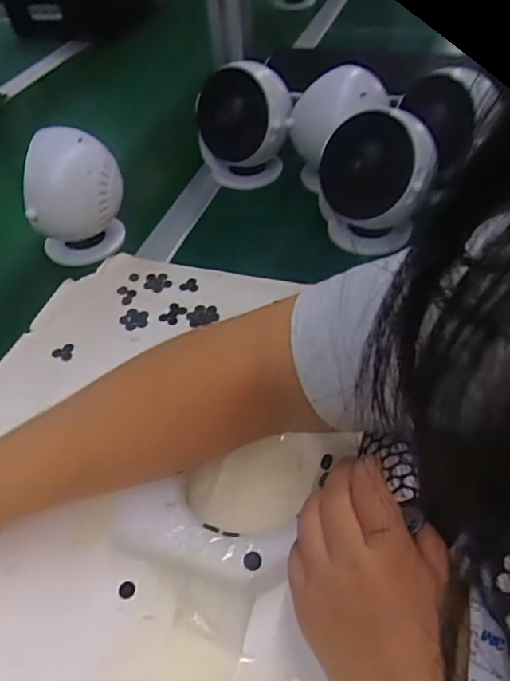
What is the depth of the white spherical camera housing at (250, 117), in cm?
63.8
